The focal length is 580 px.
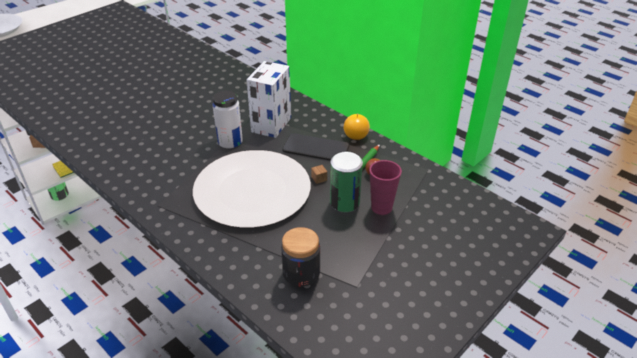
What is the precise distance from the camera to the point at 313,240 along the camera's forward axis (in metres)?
1.07

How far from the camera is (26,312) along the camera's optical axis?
212.9 centimetres

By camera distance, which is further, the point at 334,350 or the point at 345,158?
the point at 345,158

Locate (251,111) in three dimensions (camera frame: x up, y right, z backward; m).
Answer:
(0.170, -0.169, -1.448)

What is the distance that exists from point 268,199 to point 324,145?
0.764 feet

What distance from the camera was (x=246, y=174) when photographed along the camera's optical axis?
1356 mm

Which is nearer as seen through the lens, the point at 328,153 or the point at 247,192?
the point at 247,192

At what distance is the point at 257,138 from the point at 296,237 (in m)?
0.47

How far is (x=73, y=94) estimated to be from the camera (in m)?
1.63

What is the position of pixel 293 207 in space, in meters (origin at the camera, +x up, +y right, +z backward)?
(-0.061, -0.055, -1.257)

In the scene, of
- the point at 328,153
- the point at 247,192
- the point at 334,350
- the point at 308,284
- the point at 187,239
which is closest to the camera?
the point at 334,350

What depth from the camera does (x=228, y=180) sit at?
1.34 meters

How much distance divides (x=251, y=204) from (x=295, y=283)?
25.2 cm

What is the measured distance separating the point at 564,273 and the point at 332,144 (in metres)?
1.34

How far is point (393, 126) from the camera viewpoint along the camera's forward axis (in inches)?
94.12

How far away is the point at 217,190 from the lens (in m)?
1.31

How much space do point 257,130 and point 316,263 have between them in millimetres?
517

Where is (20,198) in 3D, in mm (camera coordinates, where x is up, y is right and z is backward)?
(-88, -1344, -2606)

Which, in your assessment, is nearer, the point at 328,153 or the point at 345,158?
the point at 345,158

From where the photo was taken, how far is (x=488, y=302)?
1080 millimetres

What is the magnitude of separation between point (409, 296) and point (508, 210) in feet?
1.13

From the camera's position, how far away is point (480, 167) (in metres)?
2.78

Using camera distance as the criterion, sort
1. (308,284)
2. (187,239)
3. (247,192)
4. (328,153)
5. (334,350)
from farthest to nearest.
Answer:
1. (328,153)
2. (247,192)
3. (187,239)
4. (308,284)
5. (334,350)
